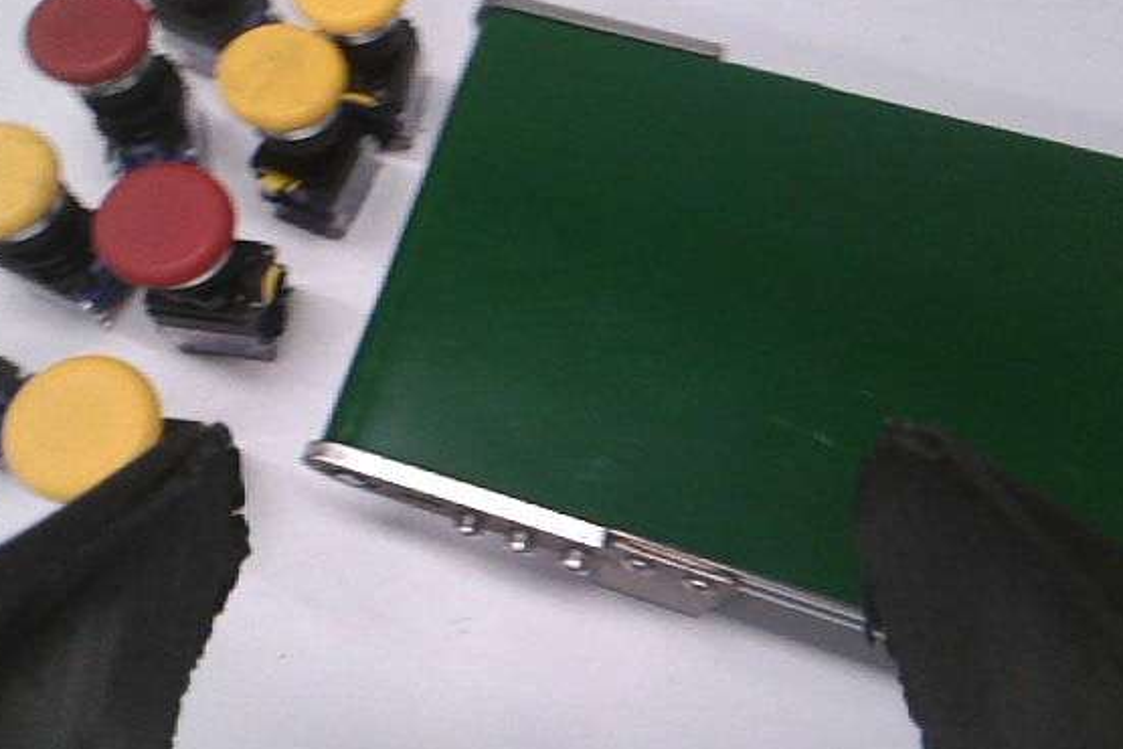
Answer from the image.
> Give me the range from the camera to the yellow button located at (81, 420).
Roughly 24.8 centimetres.
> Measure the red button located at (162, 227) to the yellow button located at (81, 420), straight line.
Roughly 5.6 centimetres.
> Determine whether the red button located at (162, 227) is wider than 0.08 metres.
No.
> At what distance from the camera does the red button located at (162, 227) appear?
Roughly 27.3 centimetres.
